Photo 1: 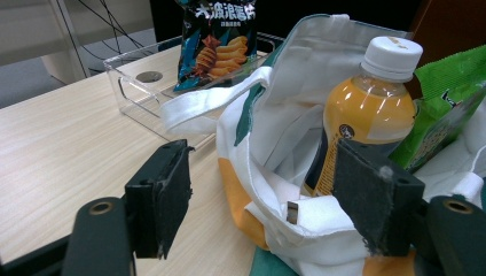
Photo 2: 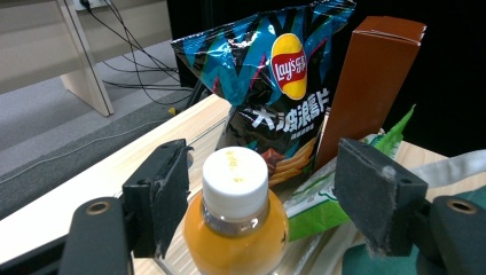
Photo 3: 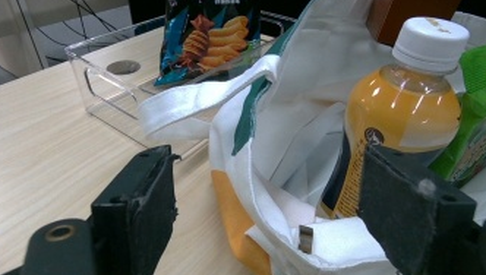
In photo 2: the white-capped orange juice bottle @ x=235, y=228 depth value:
11.5 cm
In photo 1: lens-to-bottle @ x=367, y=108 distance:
16.1 cm
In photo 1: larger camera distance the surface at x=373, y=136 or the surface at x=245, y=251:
the surface at x=245, y=251
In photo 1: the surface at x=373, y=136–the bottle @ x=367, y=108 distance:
1.9 cm
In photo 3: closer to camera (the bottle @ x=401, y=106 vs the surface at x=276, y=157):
the bottle @ x=401, y=106
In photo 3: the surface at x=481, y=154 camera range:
20.9 cm
